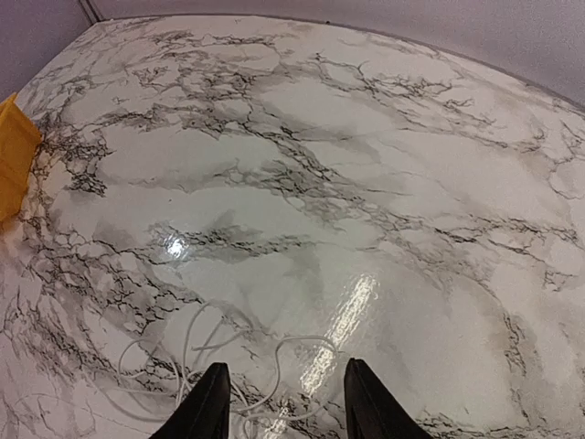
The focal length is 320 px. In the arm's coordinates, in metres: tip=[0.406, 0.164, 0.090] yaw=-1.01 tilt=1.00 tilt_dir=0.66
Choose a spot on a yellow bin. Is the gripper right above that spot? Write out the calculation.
Yellow bin: at (19, 134)
Going straight down, the gripper lands at: (310, 381)
Gap right in the image ≈ -0.353 m
Gap up in the image ≈ 0.244 m
Image right, in the arm's axes = (cos(yaw), sin(yaw)) = (cos(-1.01), sin(-1.01)) = (0.532, -0.847)
Image up, in the arm's axes = (-sin(yaw), cos(yaw)) = (0.847, 0.532)
Move = gap right × image right + gap up × image up = -0.353 × (0.532, -0.847) + 0.244 × (0.847, 0.532) = (0.019, 0.429) m
Goal = tip + move = (0.406, 0.164) + (0.019, 0.429) = (0.425, 0.593) m
Distance to move = √(0.019² + 0.429²) = 0.429 m
Lined up (within 0.02 m)? 0.429 ≥ 0.02, so no
